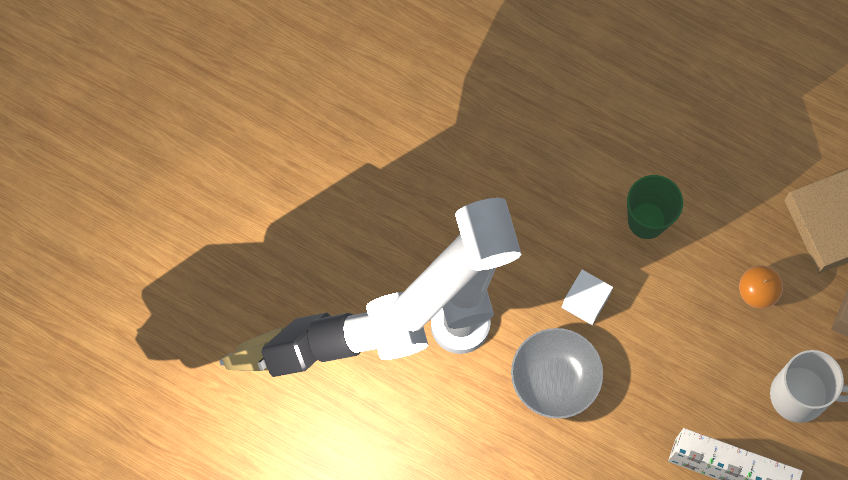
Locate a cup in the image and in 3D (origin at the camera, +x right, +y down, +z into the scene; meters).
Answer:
(653, 205), at (0.357, -0.054, 3.160)

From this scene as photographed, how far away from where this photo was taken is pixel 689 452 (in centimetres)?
296.9

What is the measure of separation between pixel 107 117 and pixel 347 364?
549mm

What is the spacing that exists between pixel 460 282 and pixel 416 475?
48.5 cm

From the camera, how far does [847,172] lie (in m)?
3.135

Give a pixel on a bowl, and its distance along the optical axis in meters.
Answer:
(557,373), 3.086 meters

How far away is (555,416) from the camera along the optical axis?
9.935ft

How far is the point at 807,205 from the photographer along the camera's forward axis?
3.120 meters

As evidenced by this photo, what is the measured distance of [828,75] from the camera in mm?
3226

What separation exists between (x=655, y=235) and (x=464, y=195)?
0.992 ft

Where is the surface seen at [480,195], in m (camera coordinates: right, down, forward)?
(0.088, -0.069, 3.164)

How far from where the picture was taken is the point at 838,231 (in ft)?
10.202

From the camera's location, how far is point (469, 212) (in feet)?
8.563

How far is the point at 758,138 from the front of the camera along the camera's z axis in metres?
3.196

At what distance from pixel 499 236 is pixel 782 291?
0.674m

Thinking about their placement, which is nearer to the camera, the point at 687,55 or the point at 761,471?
the point at 761,471

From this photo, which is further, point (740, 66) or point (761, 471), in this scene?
point (740, 66)

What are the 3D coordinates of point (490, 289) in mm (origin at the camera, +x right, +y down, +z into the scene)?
(102, 76, 3124)
